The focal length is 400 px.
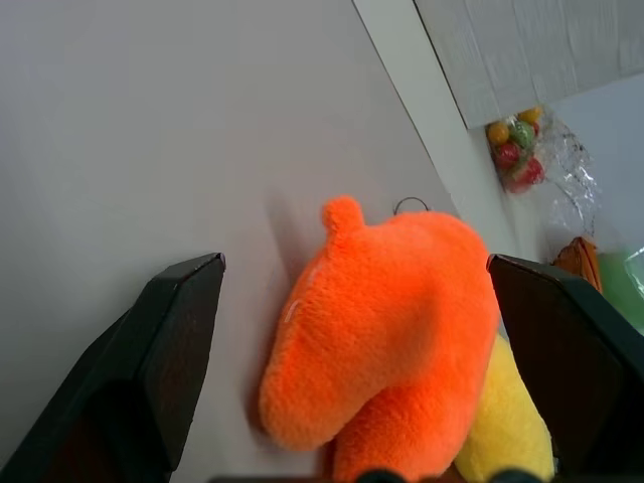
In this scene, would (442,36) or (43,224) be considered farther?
(442,36)

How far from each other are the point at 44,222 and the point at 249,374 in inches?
2.41

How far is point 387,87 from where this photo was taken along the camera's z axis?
24.1 cm

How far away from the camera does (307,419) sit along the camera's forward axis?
0.104 metres

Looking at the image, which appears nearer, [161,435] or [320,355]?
[161,435]

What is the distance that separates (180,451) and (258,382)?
4.1 cm

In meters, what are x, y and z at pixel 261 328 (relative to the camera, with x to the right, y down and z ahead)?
(-0.017, 0.025, 0.116)

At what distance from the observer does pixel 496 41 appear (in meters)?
0.322

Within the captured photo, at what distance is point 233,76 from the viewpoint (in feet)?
0.431

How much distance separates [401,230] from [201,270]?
0.064 m

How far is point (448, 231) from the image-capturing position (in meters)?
0.134

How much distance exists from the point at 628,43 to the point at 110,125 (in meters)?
0.374

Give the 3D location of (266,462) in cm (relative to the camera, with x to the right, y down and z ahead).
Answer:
(-1.5, 6.0, 10.9)

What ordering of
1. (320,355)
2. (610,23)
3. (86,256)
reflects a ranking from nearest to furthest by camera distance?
(86,256)
(320,355)
(610,23)

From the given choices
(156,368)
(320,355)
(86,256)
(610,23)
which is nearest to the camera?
(156,368)

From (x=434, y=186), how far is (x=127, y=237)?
0.733ft

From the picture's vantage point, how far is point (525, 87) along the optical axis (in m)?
0.344

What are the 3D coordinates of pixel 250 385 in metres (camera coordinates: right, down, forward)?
(-0.019, 0.039, 0.108)

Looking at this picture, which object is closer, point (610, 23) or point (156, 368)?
point (156, 368)

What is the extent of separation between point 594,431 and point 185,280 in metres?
0.076

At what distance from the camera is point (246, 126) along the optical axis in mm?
132

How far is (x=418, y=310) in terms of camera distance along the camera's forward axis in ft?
0.383

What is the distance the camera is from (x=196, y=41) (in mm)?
120
